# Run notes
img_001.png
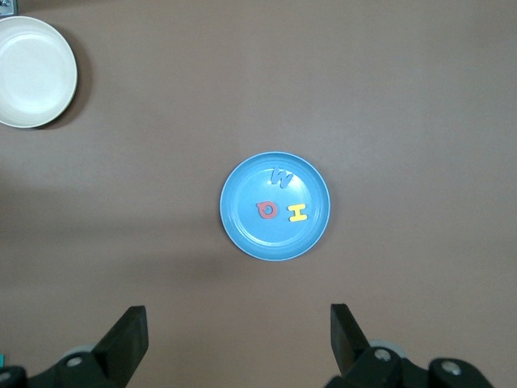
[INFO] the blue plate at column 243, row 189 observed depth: 57.8 cm.
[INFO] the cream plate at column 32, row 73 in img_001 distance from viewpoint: 58.3 cm.
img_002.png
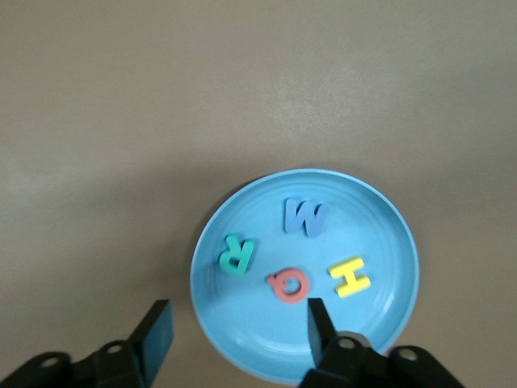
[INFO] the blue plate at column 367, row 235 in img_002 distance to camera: 28.0 cm.
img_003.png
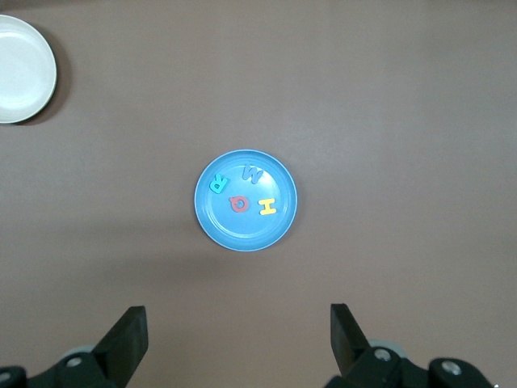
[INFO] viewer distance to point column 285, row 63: 61.3 cm.
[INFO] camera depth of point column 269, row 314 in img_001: 59.8 cm.
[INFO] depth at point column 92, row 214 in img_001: 59.8 cm.
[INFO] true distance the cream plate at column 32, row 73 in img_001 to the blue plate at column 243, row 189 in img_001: 45.5 cm.
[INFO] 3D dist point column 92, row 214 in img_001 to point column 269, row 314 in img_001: 39.0 cm.
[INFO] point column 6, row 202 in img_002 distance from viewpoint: 27.8 cm.
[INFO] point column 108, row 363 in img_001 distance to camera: 11.3 cm.
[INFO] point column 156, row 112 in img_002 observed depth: 26.9 cm.
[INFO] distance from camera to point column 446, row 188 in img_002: 28.4 cm.
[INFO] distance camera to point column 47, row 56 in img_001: 58.0 cm.
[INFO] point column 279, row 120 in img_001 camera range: 57.8 cm.
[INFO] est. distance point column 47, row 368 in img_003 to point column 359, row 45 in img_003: 91.3 cm.
